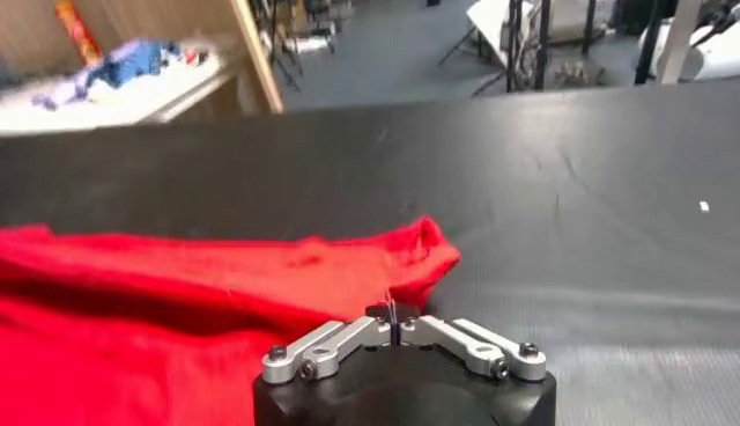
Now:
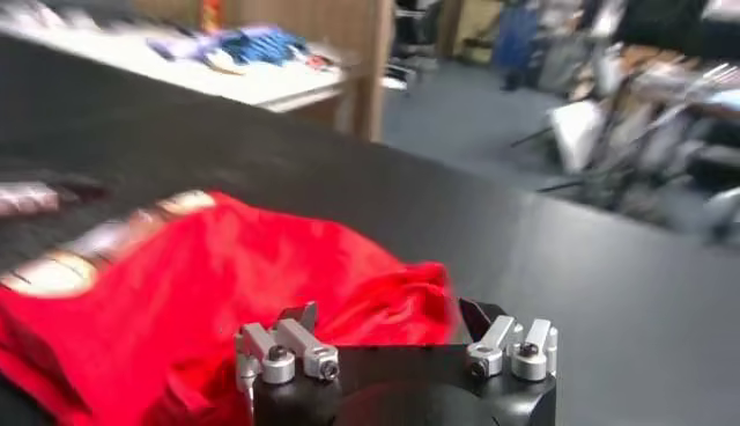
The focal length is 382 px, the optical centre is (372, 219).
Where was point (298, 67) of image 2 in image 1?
[177, 68]
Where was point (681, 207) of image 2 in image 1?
[613, 60]
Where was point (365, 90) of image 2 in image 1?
[252, 66]
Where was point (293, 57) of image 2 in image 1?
[167, 61]
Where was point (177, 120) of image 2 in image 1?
[64, 160]
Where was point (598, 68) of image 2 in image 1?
out of view
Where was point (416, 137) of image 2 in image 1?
[350, 87]
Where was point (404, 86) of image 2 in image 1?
[328, 41]
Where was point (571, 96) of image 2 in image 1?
out of view
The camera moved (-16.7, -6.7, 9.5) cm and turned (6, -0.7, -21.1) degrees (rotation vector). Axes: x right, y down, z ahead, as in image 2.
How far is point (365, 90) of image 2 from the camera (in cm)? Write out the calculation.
Same point in image 1: (252, 66)
Lens distortion: small
With the camera's turn undone = (252, 66) rotated by (-6, 0.7, 21.1) degrees = (315, 80)
Parallax in x = 315 - 365 = -50 px
Pixels from centre = 315 - 372 = -57 px
Depth = (focal length * move right - pixels from centre * move ahead) / parallax = (382 * (-16.7) - (-57) * 9.5) / (-50) = (-6379.4 - (-541.5)) / (-50) = -5837.9 / (-50) = 116.8 cm
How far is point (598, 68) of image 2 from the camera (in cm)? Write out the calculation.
Same point in image 1: out of view, so can't triangulate
Depth: about 302.8 cm
